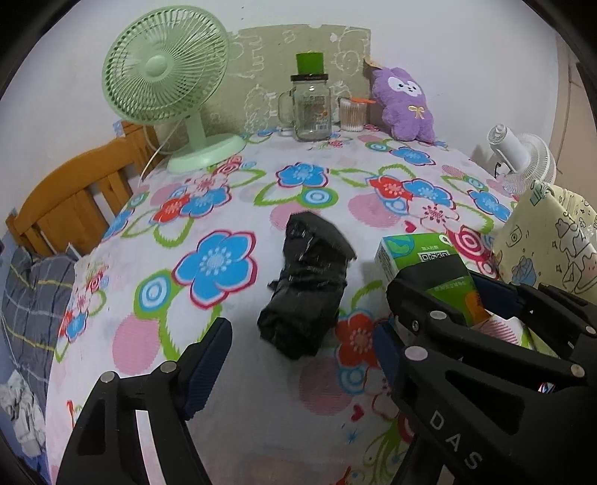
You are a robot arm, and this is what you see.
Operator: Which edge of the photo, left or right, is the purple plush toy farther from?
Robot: Left
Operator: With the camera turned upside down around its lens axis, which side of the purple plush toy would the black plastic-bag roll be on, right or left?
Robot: Right
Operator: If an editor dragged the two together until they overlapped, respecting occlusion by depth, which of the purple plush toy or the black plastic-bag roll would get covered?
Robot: The purple plush toy
